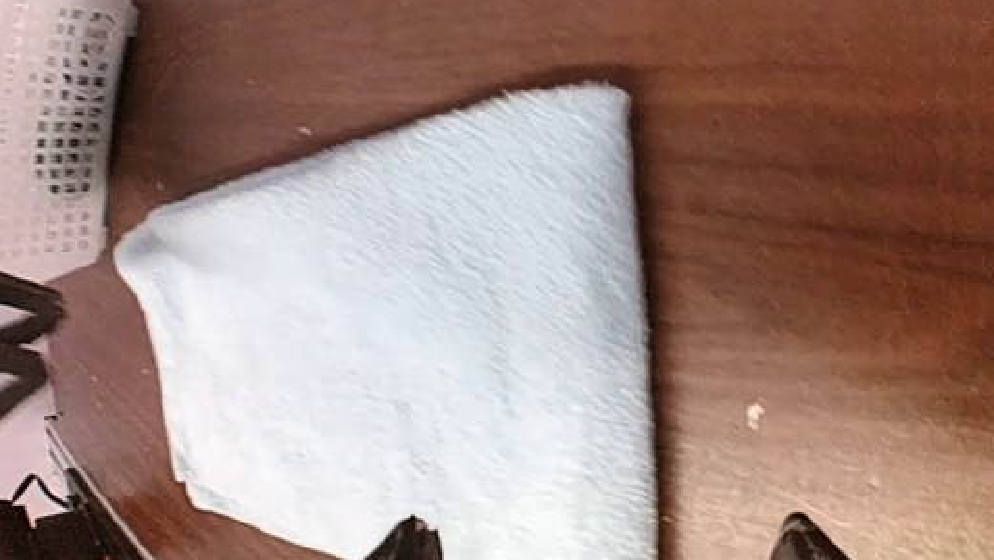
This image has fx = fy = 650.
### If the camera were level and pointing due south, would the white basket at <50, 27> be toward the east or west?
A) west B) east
B

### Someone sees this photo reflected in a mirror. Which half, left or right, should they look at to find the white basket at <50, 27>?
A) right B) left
A

